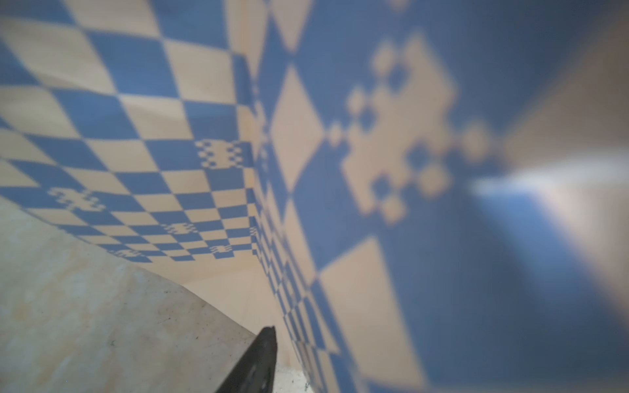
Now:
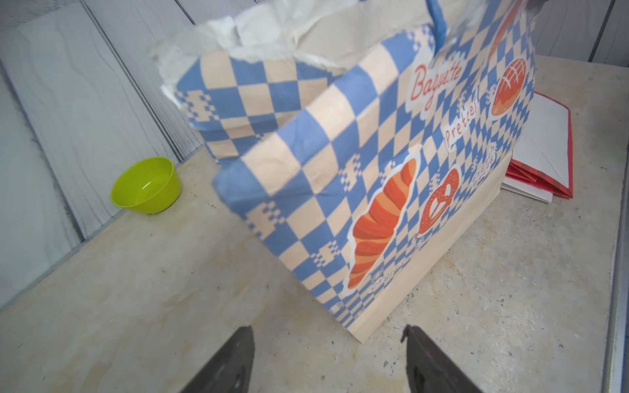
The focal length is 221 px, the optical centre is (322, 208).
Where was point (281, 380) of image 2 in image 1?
out of view
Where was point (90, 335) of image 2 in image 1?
out of view
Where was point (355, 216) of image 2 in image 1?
moved
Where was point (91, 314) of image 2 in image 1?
out of view
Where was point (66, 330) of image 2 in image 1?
out of view
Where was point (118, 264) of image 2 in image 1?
out of view
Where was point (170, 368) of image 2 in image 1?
out of view
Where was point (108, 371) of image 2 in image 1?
out of view
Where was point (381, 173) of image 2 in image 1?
moved
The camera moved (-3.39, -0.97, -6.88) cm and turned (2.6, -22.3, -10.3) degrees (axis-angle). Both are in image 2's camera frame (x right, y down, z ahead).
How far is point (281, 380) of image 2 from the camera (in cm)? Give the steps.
Same point in image 1: out of view, so can't triangulate
Estimated depth ≈ 25.0 cm
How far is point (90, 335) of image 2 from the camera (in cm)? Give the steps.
Same point in image 1: out of view, so can't triangulate
Estimated depth ≈ 30.5 cm
